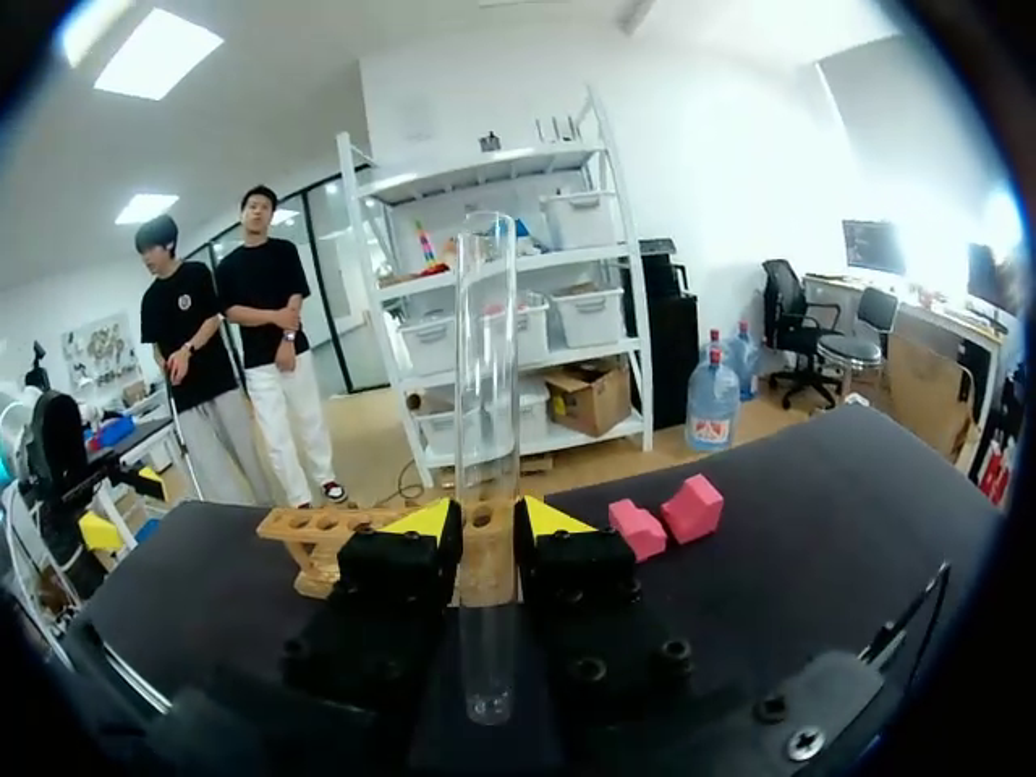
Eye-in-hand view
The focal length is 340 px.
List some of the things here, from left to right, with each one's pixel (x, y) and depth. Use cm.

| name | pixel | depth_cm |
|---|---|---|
| white metal shelf | [400, 188] | 137.8 |
| white metal shelf | [408, 384] | 149.2 |
| white plastic storage bin | [431, 342] | 143.2 |
| white plastic storage bin | [439, 431] | 160.3 |
| white metal shelf | [525, 264] | 133.1 |
| white plastic storage bin | [531, 319] | 129.3 |
| white plastic storage bin | [533, 395] | 154.9 |
| white metal shelf | [559, 437] | 157.0 |
| white plastic storage bin | [583, 219] | 126.3 |
| white plastic storage bin | [590, 318] | 137.2 |
| brown cardboard box | [594, 397] | 144.8 |
| pink block | [645, 534] | 22.6 |
| pink block | [693, 513] | 23.2 |
| blue water jug | [713, 387] | 131.6 |
| blue water jug | [745, 353] | 160.4 |

